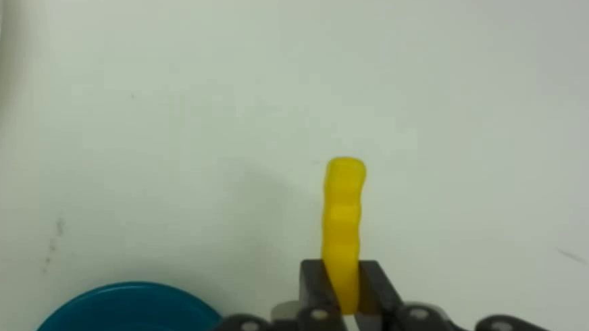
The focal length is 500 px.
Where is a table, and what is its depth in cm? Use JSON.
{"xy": [488, 89], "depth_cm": 21.6}
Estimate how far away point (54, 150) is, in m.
0.205
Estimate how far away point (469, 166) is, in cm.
22.1
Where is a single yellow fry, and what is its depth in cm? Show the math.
Position in the image: (342, 217)
Edge pixels: (322, 234), (359, 236)
Span in pixels = √((359 − 322)² + (236 − 234)²) = 37 px
Physical span ≈ 1.2 cm
Distance from the camera = focal length × physical span ÷ span in pixels = 500 × 1.2 ÷ 37 = 16.2 cm
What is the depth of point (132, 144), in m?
0.208
